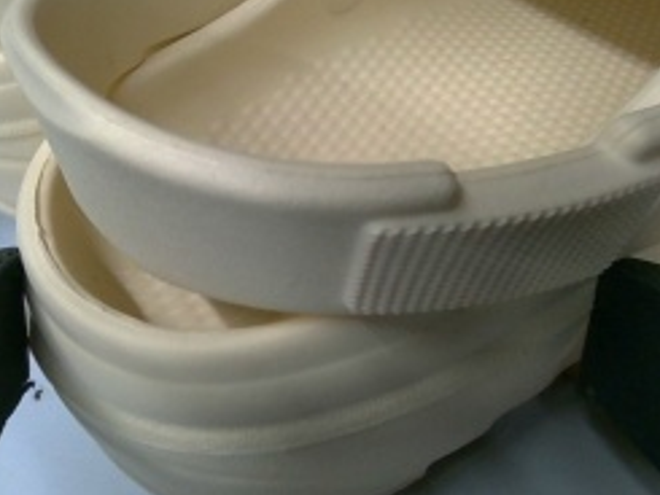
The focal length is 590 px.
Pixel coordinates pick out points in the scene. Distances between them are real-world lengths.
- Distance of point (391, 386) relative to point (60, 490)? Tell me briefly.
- approx 3.5 inches
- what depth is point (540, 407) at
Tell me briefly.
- Roughly 5.3 inches.
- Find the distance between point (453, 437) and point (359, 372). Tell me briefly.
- Roughly 1.0 inches in a straight line.
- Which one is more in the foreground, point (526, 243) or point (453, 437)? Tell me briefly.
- Point (526, 243) is closer to the camera.
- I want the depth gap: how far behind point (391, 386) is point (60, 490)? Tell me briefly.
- Estimated 1.9 inches.
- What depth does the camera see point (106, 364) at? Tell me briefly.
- About 2.7 inches.
